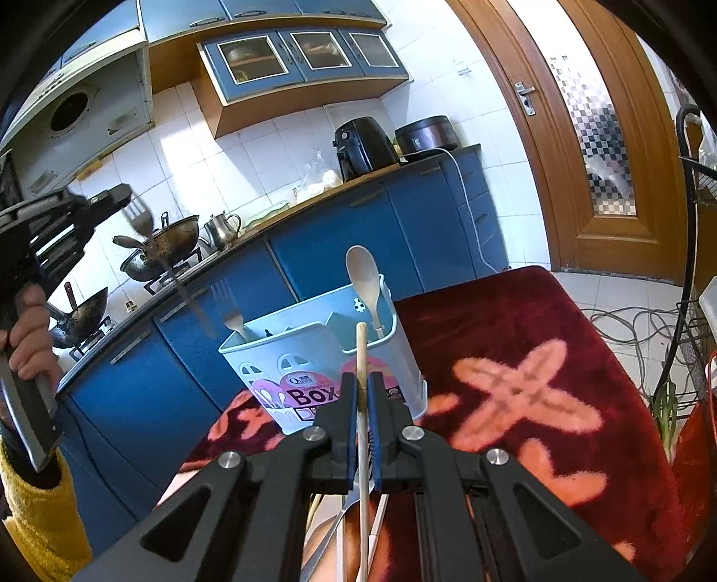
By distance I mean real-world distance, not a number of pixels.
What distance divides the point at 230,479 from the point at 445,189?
1261 millimetres

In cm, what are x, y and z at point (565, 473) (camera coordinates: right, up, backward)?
(15.1, -12.0, -13.1)

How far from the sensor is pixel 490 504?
50 millimetres

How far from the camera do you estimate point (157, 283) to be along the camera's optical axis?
0.76 m

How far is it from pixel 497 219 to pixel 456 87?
0.80 meters

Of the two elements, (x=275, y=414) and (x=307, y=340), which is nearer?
(x=307, y=340)

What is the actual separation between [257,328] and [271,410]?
10.0 cm

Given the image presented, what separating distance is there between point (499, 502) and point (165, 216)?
2.772 feet

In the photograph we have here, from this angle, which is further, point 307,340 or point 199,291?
point 199,291

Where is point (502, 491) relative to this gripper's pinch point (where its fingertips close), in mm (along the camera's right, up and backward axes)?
(34, -8, 80)

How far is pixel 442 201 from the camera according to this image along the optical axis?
1.09 metres

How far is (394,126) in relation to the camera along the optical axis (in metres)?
1.50

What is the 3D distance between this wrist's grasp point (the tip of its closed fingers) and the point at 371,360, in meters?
0.11

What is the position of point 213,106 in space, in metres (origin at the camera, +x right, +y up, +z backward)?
(-0.598, 0.838, -0.771)

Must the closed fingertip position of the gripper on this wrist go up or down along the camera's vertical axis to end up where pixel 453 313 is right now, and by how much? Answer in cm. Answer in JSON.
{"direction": "up", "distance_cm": 3.2}

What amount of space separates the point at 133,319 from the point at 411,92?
5.762 feet

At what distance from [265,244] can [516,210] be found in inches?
51.80

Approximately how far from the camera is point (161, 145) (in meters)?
0.82

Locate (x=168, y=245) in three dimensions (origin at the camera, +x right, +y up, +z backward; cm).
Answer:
(-57.3, 19.6, -66.4)

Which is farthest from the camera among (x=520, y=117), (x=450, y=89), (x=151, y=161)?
(x=450, y=89)

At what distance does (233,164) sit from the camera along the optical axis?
3.411ft

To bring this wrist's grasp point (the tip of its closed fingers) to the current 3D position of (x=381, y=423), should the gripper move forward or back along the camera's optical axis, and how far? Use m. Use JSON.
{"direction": "back", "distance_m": 0.045}

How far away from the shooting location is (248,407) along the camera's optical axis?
0.41 m

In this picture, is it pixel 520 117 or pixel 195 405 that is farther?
pixel 520 117

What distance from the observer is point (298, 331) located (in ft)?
0.76

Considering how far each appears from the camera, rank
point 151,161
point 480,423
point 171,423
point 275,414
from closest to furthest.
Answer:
1. point 480,423
2. point 275,414
3. point 171,423
4. point 151,161

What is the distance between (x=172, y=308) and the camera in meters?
0.58
